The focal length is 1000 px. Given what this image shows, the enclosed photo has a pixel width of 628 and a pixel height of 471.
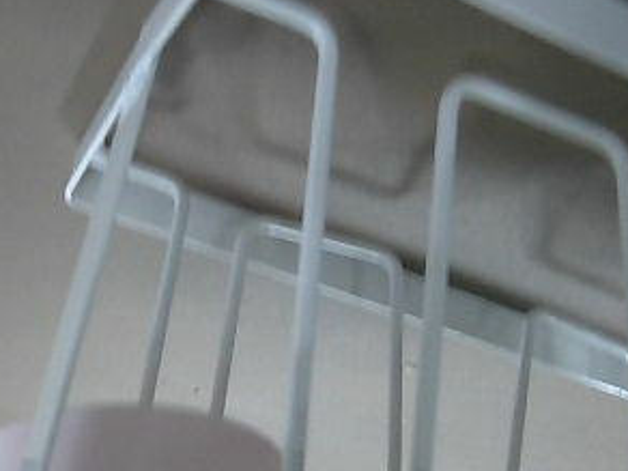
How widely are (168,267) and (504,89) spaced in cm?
9.5

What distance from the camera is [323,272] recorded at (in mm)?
288

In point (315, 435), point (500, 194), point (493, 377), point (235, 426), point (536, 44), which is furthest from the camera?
point (315, 435)

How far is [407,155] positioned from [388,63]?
0.037m

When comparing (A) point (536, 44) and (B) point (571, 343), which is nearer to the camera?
(A) point (536, 44)

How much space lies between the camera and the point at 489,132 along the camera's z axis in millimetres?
226

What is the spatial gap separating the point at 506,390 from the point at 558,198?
14.8 cm

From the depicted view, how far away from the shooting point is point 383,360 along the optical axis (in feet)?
1.220

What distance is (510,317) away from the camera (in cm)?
30.8

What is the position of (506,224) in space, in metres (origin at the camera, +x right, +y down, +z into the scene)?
(0.050, -0.003, 0.264)

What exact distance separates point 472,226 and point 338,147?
1.89 inches

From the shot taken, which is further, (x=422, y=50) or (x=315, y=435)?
(x=315, y=435)

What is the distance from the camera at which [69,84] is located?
23.6 centimetres

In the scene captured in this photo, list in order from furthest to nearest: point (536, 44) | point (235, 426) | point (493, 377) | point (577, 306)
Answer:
1. point (493, 377)
2. point (577, 306)
3. point (235, 426)
4. point (536, 44)

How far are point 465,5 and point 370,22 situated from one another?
0.019 m

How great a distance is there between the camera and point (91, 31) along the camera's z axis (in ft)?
0.704

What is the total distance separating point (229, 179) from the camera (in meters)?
0.268

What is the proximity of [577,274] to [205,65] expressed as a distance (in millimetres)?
125

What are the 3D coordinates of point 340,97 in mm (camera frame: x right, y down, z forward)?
(6, -31, 223)

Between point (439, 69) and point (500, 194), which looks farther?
point (500, 194)

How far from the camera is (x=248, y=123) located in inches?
9.47

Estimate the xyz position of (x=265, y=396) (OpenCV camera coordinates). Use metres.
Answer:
(-0.021, 0.071, 0.439)

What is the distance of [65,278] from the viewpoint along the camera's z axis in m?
0.352
